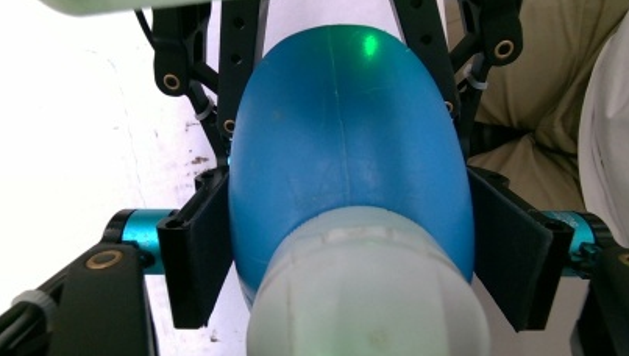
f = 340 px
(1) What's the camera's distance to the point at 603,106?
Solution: 36.4 centimetres or so.
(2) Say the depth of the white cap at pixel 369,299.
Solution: Maybe 5.3 centimetres.
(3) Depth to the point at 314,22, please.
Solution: Roughly 30.4 centimetres.
